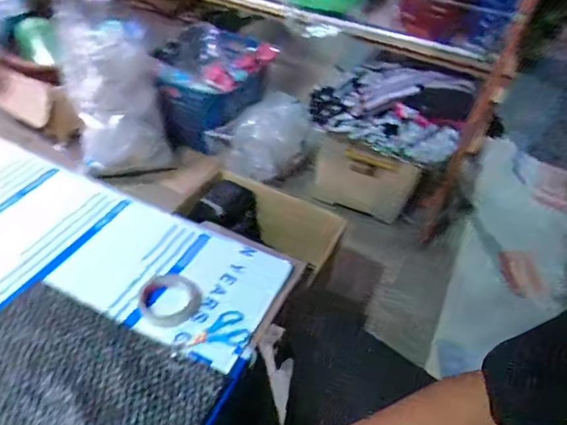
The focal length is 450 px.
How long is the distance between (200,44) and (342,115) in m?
0.900

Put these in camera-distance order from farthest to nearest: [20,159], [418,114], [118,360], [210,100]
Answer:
1. [210,100]
2. [418,114]
3. [20,159]
4. [118,360]

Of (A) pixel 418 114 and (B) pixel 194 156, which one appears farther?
(B) pixel 194 156

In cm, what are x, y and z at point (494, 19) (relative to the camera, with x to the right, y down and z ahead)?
(55.9, -51.1, 120.1)

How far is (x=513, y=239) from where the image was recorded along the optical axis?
70.87 inches

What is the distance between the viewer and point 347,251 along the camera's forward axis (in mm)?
1459

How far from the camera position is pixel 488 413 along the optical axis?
0.435 meters

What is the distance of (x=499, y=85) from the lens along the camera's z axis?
1237mm

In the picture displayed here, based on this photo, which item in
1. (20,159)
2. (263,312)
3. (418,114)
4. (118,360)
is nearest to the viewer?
(118,360)

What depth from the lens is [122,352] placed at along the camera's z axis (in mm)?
652

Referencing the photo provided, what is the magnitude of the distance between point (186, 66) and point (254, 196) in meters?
1.150

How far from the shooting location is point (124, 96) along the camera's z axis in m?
1.443

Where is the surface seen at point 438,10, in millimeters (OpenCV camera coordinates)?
(394, -512, 1152)

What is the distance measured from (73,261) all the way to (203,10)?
154.8cm

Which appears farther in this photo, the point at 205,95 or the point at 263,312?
the point at 205,95

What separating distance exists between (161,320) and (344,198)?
105.0 centimetres

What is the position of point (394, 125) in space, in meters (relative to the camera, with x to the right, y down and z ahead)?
(0.318, -0.249, 1.303)

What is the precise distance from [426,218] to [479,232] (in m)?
0.252

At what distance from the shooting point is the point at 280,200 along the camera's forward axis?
110.3 centimetres

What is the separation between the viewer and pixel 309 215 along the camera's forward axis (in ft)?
3.656

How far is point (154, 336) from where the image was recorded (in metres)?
0.672

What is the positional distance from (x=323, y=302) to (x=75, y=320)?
74.8cm

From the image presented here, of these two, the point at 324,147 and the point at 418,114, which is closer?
the point at 418,114
